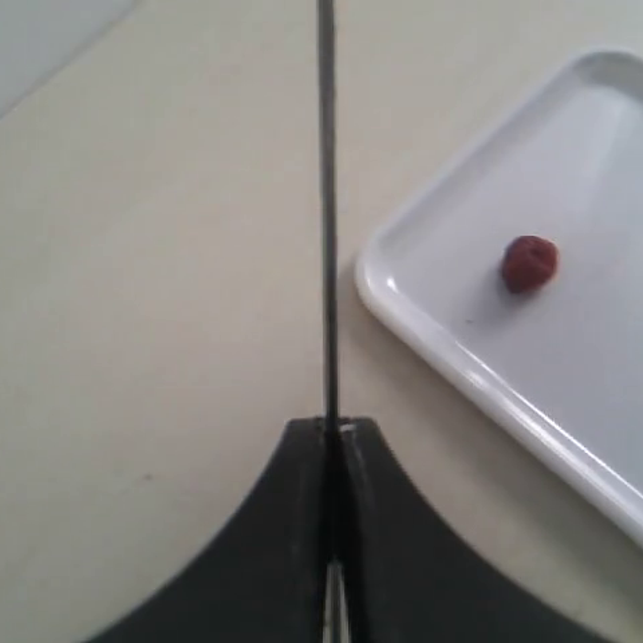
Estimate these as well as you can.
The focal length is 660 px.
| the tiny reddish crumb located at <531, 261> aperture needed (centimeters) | 2.3 |
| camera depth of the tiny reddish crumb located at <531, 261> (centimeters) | 28.7 |
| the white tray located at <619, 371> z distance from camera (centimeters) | 28.0 |
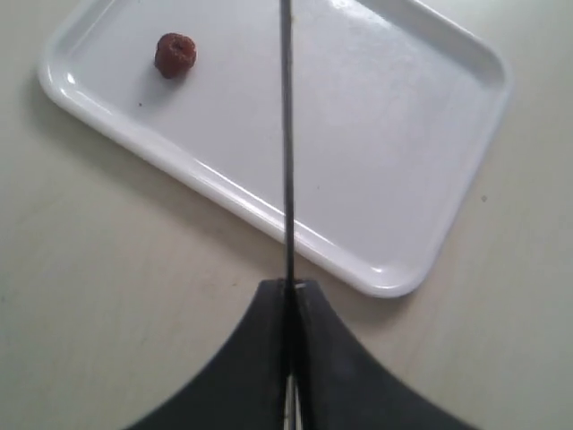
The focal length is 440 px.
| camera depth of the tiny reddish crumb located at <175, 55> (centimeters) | 25.9 |
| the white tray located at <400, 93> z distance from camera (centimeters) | 29.6 |
